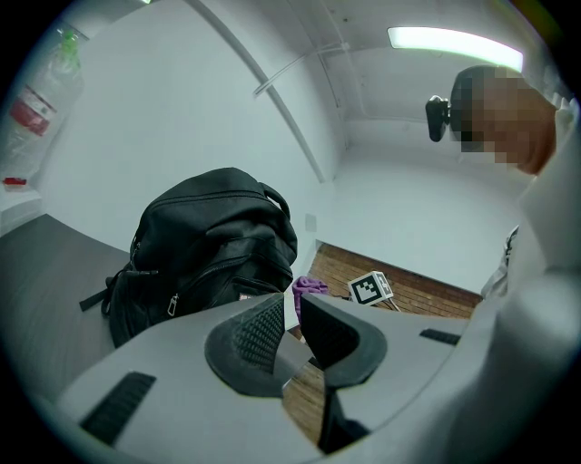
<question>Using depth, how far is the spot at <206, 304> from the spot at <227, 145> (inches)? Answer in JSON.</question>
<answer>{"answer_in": 35.3}</answer>
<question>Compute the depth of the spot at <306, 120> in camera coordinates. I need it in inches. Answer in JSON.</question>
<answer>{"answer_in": 44.4}</answer>
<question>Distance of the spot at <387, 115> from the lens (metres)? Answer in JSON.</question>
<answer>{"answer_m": 1.272}</answer>
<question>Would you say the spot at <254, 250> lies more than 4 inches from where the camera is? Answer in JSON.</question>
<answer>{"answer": true}</answer>
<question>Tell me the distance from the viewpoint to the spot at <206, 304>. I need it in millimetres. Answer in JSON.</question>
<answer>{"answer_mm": 154}</answer>
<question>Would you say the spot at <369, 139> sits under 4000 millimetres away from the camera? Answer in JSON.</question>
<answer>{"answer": true}</answer>
